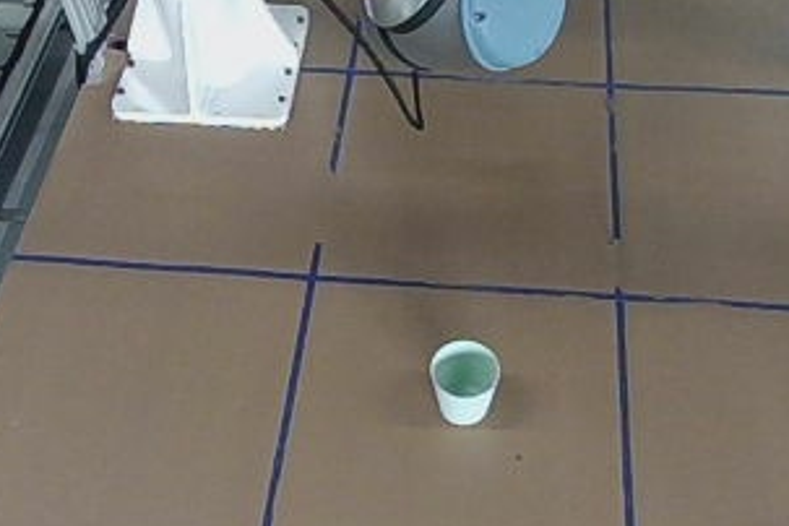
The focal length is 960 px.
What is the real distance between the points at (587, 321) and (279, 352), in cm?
38.8
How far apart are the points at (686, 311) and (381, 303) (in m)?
0.39
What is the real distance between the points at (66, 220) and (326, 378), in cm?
44.6
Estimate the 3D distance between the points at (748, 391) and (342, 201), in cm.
59.4
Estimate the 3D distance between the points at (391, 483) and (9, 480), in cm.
43.4
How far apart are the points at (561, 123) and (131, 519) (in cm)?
81.1
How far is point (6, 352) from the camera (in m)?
1.19
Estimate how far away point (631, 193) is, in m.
1.35
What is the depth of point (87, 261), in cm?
126.9
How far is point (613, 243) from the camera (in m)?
1.29
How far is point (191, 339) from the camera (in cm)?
119.9
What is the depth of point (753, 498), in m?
1.08
